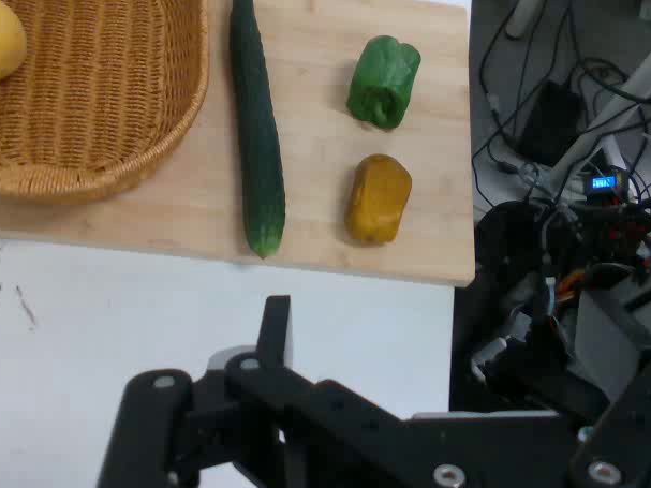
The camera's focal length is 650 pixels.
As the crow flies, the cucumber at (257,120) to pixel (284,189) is 7 cm.
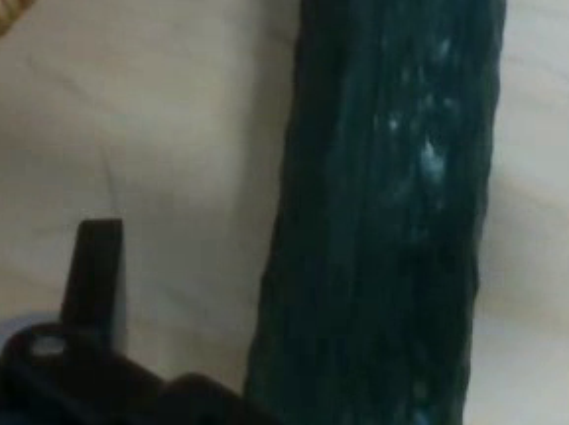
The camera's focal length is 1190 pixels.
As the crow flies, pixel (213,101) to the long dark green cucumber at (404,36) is 5 cm.
